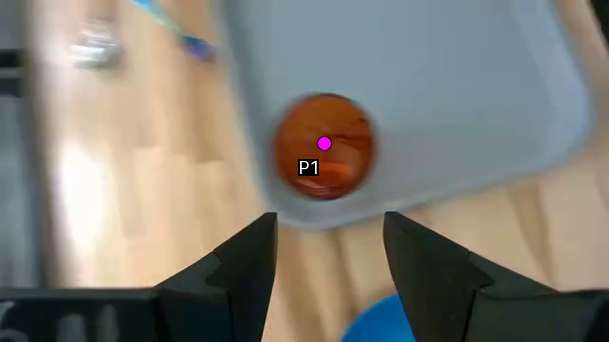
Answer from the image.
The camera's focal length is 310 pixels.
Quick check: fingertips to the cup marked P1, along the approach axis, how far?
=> approximately 6.4 inches
